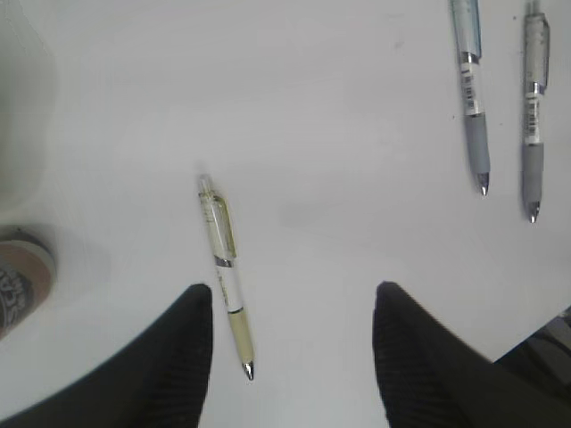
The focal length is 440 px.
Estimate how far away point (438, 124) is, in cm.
29.6
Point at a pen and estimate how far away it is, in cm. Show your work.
Position in the image: (215, 209)
Edges: (206, 175), (253, 374)
Span in pixels = sqrt((253 - 206)^2 + (374 - 175)^2) = 204 px
Physical span ≈ 14.5 cm
Depth = focal length * physical span / span in pixels = 440 * 14.5 / 204 = 31.3 cm
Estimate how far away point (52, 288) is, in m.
0.290
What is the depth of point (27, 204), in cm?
28.4
